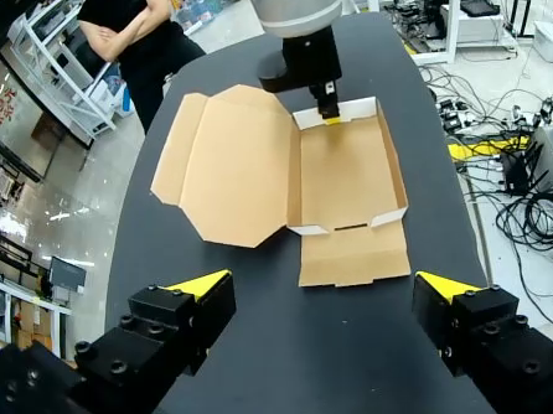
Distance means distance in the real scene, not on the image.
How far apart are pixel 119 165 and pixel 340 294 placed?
2.51 metres

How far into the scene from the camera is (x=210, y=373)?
33.0 centimetres

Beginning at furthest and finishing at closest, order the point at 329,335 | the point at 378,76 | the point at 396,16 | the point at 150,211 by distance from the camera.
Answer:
the point at 396,16 > the point at 150,211 > the point at 378,76 > the point at 329,335

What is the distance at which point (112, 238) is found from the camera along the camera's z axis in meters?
1.80

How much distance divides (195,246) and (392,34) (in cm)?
61.9

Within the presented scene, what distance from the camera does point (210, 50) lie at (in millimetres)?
2479

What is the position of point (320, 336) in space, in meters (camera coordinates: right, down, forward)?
(0.048, 0.164, 0.298)

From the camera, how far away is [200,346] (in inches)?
3.35

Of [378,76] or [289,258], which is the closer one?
[289,258]

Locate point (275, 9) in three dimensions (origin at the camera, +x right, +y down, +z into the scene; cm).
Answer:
(-1.0, -18.9, 20.2)

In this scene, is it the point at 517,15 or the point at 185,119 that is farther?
the point at 517,15

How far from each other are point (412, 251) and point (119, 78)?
3.52 m

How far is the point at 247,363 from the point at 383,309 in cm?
19.9

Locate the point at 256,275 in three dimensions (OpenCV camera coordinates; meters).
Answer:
(-0.031, 0.098, 0.365)

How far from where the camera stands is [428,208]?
0.30m

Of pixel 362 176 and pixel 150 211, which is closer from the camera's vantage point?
pixel 362 176

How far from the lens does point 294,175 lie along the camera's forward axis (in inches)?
14.97

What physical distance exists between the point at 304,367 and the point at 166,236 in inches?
12.95

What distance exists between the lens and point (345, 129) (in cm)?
40.3

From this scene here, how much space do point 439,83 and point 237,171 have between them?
1502mm

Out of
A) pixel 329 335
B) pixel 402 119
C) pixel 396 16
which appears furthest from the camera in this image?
pixel 396 16

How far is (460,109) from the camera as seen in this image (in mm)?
1054

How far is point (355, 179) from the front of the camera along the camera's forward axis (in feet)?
1.19
